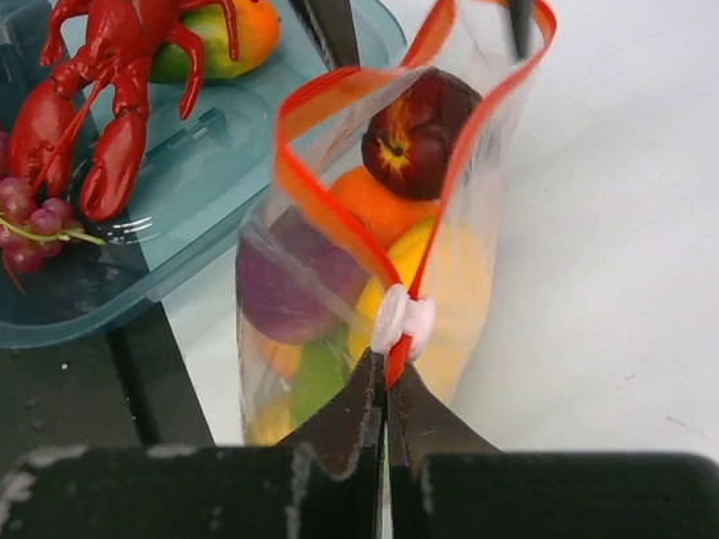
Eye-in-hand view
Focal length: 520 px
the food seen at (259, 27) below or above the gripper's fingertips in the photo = above
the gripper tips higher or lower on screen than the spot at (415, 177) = lower
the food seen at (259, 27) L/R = left
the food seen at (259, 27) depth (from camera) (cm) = 41.2
